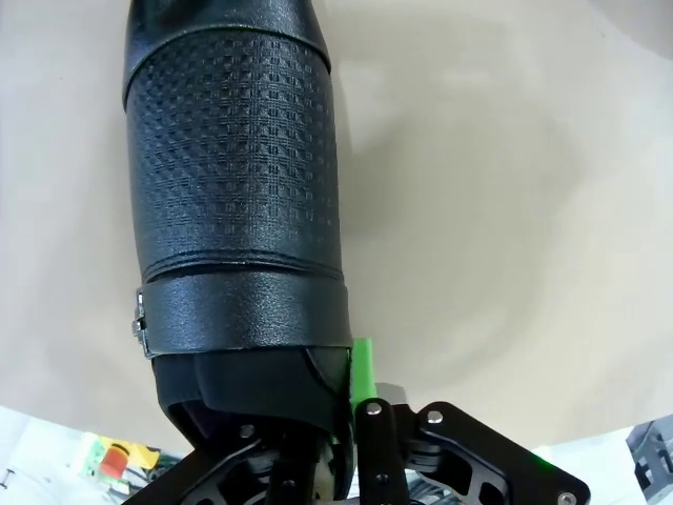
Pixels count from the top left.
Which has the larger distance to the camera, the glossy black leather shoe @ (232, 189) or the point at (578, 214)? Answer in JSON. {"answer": "point at (578, 214)"}
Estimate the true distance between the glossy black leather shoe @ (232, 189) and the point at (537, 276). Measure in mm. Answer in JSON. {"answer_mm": 163}
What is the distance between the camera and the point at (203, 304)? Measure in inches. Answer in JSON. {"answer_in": 3.9}
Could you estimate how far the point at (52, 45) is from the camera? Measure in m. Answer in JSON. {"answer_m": 0.133}
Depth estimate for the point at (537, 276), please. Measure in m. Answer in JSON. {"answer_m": 0.186}
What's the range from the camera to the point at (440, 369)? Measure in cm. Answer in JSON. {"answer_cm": 21.9}
